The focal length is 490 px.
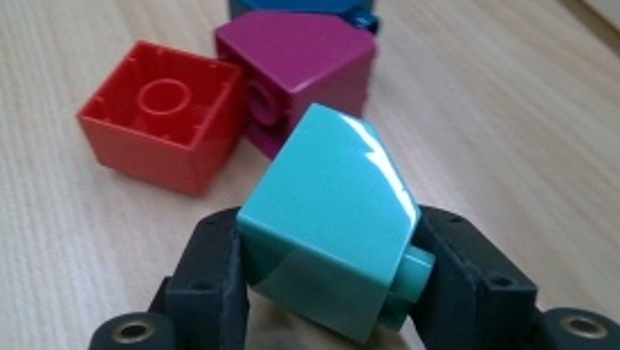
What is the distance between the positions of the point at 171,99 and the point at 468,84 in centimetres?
9.6

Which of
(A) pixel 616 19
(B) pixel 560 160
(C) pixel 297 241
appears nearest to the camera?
(C) pixel 297 241

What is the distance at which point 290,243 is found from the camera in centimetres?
7.3

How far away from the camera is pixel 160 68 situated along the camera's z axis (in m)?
0.13

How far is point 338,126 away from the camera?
0.09m

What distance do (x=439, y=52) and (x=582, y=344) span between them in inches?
5.12

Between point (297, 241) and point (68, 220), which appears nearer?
point (297, 241)

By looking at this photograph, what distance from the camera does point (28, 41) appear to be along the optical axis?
0.548ft

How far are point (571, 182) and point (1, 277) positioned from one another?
15.4 cm

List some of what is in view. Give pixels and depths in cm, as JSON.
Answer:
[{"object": "red brick", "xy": [162, 115], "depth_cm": 12.0}, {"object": "teal brick", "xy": [324, 216], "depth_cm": 7.6}, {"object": "magenta brick", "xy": [302, 66], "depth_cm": 11.9}]

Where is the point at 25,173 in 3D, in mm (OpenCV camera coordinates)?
(-80, 0, 133)

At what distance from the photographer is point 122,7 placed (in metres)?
0.18

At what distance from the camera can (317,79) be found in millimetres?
117

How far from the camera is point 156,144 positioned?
0.12m

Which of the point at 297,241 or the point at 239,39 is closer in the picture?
the point at 297,241

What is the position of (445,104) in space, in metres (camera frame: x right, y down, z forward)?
(0.043, -0.022, 0.159)

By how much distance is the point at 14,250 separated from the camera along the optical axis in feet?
0.39

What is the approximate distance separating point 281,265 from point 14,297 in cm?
7.4
